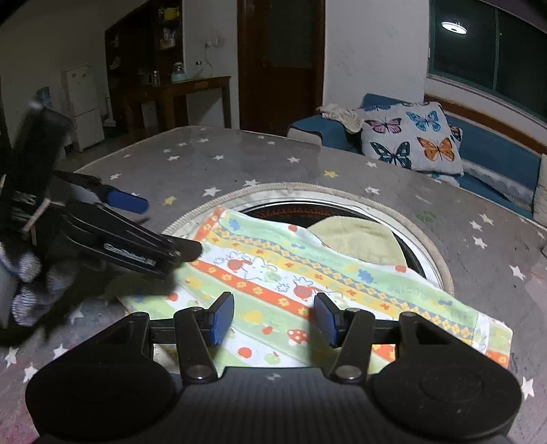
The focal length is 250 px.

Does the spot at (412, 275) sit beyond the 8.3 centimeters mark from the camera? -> yes
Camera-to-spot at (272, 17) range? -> 168.6 centimeters
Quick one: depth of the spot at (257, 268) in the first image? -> 20.5 centimeters
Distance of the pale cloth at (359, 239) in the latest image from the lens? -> 24.8 centimeters
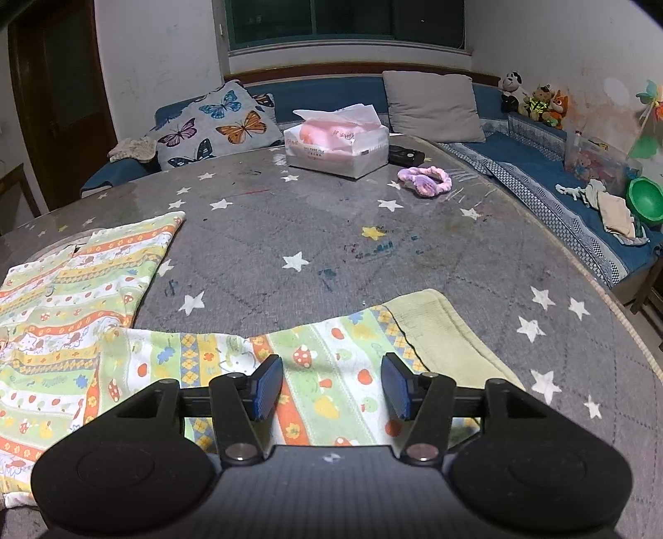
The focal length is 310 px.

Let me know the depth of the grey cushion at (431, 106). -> 148.1 centimeters
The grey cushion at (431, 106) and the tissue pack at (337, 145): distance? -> 153.3 centimeters
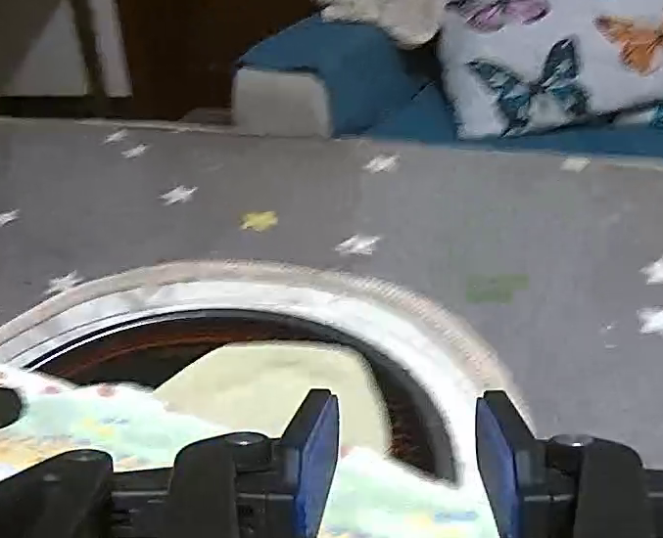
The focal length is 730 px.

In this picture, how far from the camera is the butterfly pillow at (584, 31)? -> 130.3 centimeters
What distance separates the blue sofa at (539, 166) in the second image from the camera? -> 123.0 centimeters
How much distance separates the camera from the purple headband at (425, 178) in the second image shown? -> 31.1 centimeters
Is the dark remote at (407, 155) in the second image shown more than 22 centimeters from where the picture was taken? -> yes
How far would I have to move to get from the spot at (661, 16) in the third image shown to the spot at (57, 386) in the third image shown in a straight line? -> 134.9 centimeters
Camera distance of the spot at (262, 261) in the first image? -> 21.1 centimeters
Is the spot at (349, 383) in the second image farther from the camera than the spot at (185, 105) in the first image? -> no
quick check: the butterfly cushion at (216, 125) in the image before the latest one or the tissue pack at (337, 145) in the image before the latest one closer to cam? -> the tissue pack
